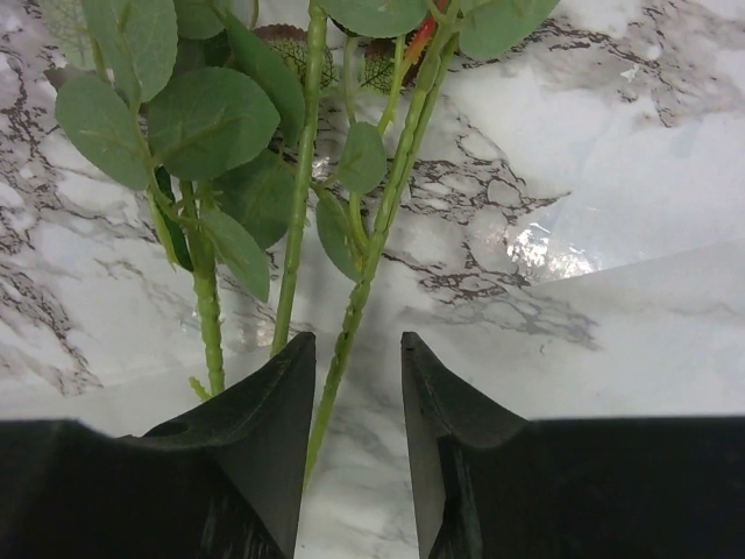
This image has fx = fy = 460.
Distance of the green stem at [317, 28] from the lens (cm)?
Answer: 12.9 cm.
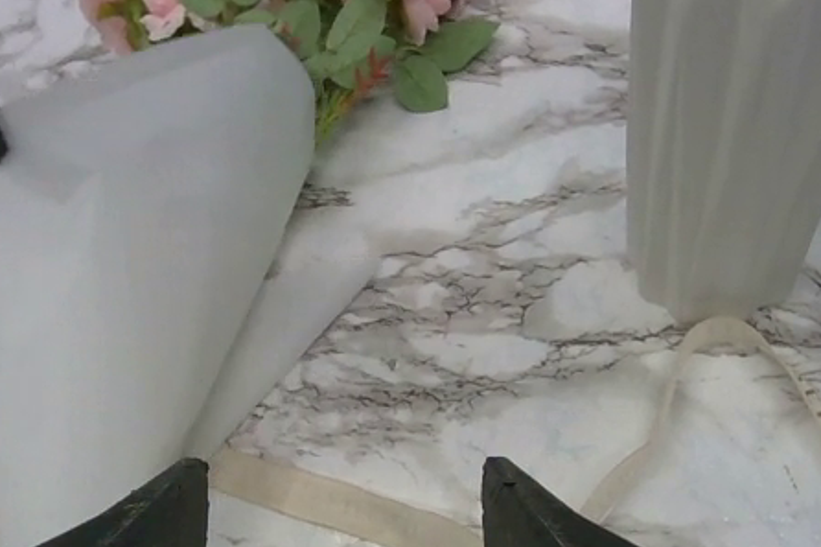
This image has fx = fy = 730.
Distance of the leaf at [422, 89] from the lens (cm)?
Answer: 47.0 cm.
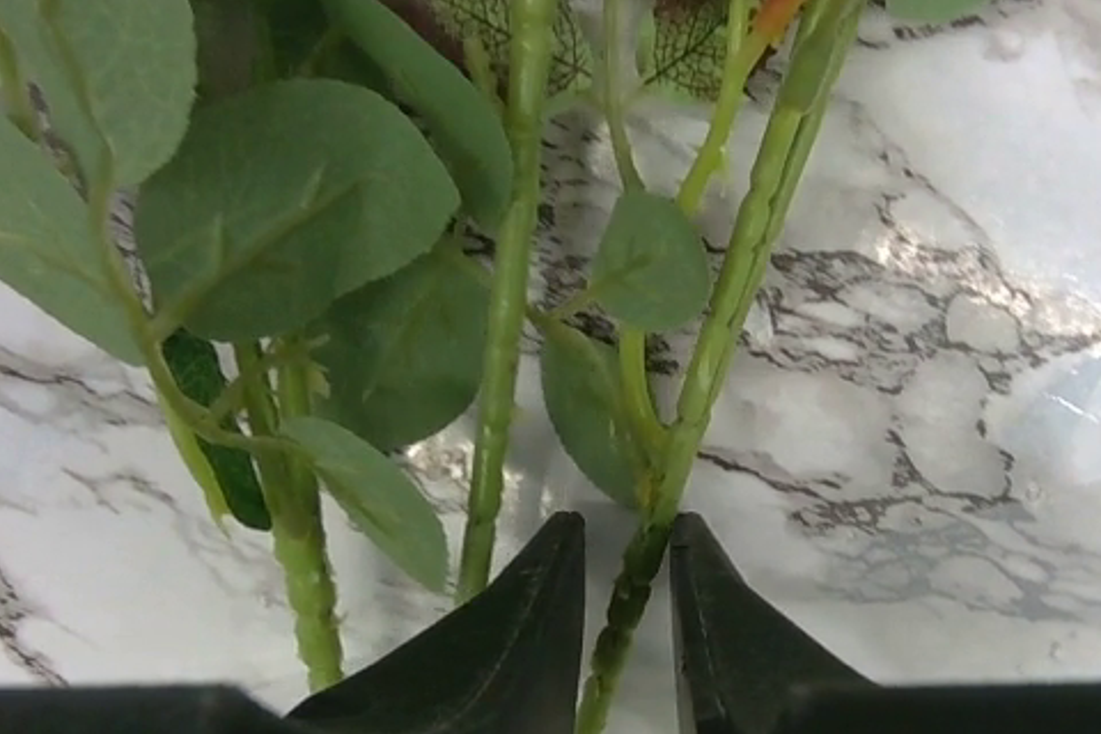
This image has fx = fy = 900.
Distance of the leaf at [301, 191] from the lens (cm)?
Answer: 10.5 cm.
